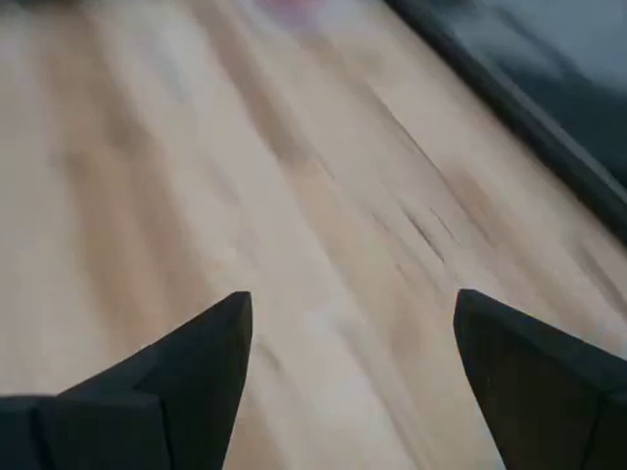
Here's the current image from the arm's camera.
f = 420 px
[INFO] the spot at <538, 396> distance from lens (centimetres): 7.2
[INFO] estimated depth of the spot at <361, 319> (centimetres): 30.4
[INFO] closer one (the spot at <553, 398>, the spot at <307, 201>): spot at <553, 398>
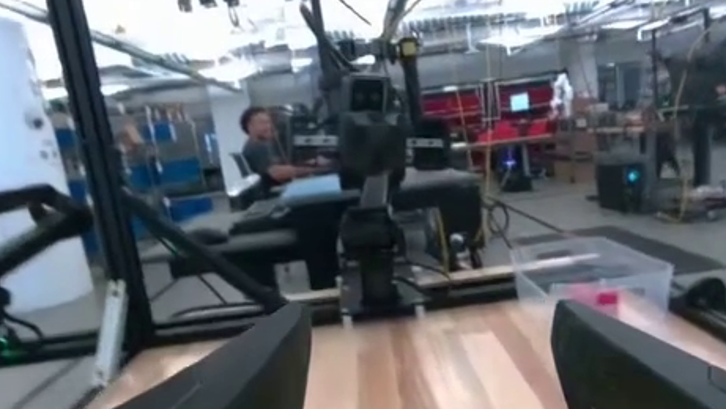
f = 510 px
[INFO] the spot at <199, 109> distance from lens (centimetres): 446.3
[INFO] estimated depth of the spot at <561, 197> (centimetres): 478.5
[INFO] closer one (the spot at <605, 65>, the spot at <175, 269>): spot at <175, 269>
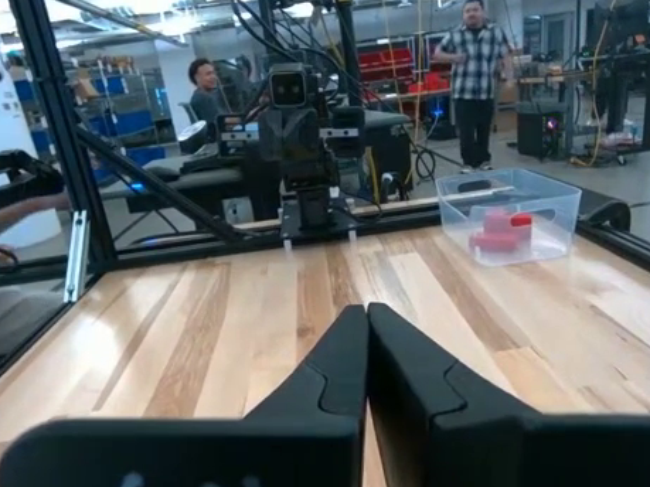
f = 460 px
[INFO] the spot at <574, 405> distance from lens (centimetres): 33.8
[INFO] estimated depth of the spot at <620, 47> (centimetres): 425.6
[INFO] closer one (the spot at <91, 179>, the spot at <395, 381>): spot at <395, 381>
